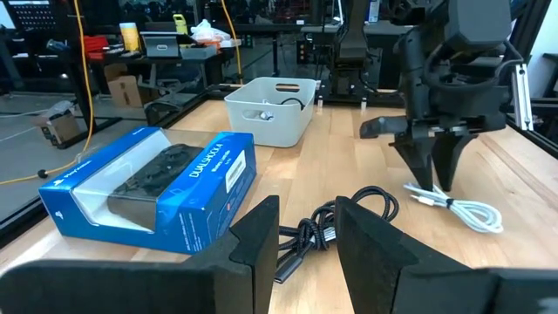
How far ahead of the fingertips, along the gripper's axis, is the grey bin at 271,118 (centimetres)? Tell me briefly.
40.1 centimeters along the approach axis.
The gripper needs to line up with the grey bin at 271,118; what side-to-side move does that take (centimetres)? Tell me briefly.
Around 2.9 centimeters left.
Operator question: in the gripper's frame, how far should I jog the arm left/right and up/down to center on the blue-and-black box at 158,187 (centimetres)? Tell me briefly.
Go 14.4 centimeters left and 7.6 centimeters down.
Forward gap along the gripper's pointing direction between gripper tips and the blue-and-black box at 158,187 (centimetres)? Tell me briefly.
Roughly 17.9 centimeters ahead of the tips.
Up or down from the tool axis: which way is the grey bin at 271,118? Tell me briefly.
It's down in the gripper's frame.
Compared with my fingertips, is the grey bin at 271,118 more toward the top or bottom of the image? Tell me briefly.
The grey bin at 271,118 is closer to the top edge than the fingertips.
